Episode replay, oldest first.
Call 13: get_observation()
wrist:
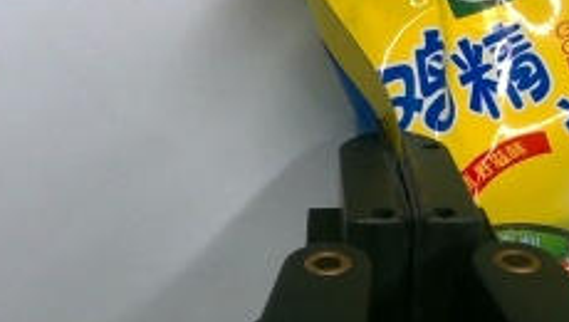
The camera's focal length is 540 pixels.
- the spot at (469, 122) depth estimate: 10.4 cm
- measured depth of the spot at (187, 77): 11.9 cm
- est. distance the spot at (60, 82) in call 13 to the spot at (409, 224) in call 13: 7.7 cm
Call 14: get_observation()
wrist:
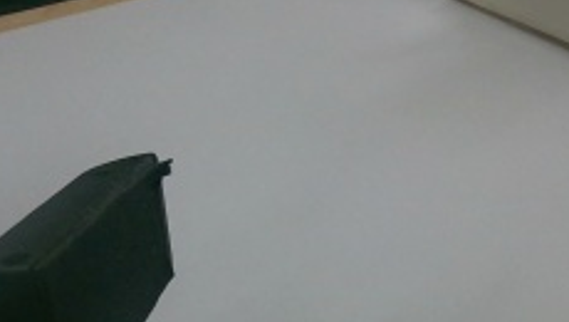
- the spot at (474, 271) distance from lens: 21.5 cm
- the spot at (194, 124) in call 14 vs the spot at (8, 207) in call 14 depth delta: 4.8 cm
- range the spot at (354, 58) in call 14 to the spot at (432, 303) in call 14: 20.3 cm
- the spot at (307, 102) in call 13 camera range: 11.9 cm
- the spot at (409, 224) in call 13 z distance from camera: 8.0 cm
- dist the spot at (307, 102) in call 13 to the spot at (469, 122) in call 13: 3.5 cm
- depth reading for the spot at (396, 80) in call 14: 34.1 cm
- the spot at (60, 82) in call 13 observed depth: 11.5 cm
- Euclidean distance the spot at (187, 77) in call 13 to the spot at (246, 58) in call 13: 1.4 cm
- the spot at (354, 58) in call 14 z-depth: 36.3 cm
